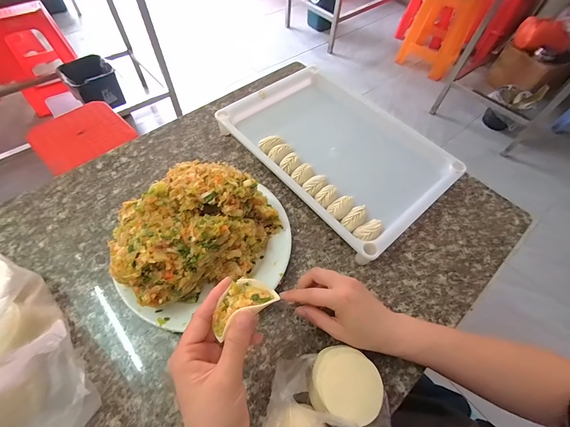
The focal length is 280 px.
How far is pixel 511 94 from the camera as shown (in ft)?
5.09

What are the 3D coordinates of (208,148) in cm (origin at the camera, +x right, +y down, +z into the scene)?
(-14.5, -12.2, 53.1)

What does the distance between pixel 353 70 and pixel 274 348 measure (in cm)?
213.9

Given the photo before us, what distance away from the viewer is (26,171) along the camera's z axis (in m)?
1.42

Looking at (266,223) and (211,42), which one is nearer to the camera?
(266,223)

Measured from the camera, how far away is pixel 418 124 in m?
1.81

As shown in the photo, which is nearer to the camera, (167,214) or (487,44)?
(167,214)

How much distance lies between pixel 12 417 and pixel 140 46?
175.9 centimetres

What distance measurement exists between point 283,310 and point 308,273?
7.3cm

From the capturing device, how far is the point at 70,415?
0.27m

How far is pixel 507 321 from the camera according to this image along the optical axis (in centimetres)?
112.1

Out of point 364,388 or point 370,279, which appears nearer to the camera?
point 364,388

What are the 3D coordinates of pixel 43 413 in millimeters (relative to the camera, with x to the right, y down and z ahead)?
(-213, 176, 248)

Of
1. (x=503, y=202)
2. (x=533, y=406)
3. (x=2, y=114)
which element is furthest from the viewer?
(x=2, y=114)

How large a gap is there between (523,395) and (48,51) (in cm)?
259.6

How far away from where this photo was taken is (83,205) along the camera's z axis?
0.46 m

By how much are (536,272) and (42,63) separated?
2997 mm

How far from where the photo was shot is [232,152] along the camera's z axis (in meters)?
0.53

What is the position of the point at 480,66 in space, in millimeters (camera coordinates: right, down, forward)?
(1409, -1062, 2025)

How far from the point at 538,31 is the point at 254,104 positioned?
210.3cm

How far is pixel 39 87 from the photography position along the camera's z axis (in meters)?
1.51

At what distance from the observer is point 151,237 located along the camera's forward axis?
0.32 metres

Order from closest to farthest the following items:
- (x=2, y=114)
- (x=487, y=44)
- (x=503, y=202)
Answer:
(x=503, y=202), (x=2, y=114), (x=487, y=44)
